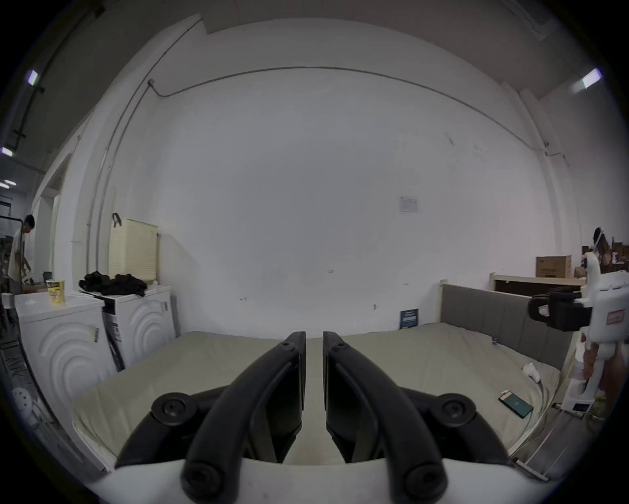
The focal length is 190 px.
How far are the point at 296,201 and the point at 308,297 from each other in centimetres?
71.1

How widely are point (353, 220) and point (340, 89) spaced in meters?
1.434

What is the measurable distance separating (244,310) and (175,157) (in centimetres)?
160.2

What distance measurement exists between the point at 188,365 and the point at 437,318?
1.799 metres

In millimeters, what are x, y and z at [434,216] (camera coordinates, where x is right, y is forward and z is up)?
(1040, 1385, 316)

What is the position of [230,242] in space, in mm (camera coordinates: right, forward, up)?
(-634, 1311, 79)

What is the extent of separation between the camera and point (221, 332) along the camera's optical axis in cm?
126.8

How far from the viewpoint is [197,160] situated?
132.9 centimetres

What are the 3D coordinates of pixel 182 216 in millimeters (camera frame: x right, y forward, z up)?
(-1113, 1302, 307)

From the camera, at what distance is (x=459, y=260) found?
4.530 ft

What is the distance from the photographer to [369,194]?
1.368m

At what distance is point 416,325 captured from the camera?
1337mm

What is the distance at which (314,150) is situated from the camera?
4.483 feet

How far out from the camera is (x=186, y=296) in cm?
127.3

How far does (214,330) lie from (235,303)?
31.8 cm

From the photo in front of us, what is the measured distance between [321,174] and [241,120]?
37.60 inches

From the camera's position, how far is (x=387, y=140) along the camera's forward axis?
54.93 inches

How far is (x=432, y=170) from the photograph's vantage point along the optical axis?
1401mm
